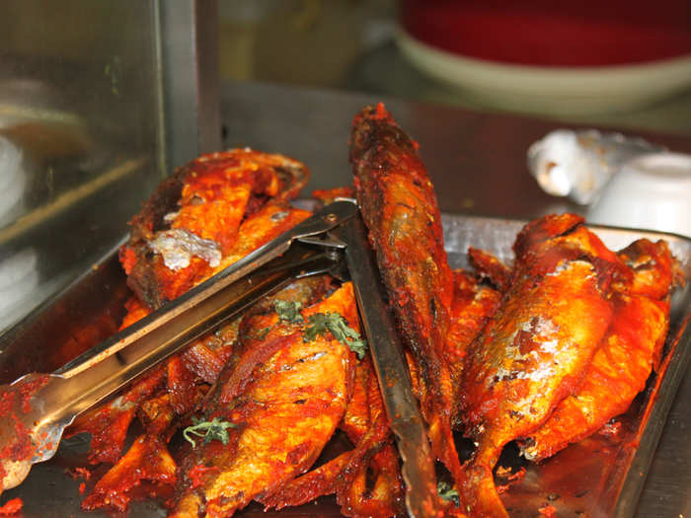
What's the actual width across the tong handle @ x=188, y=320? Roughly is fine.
2 centimeters, roughly.
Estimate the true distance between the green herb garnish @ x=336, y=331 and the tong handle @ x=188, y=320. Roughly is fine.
I'd say 8 centimeters.
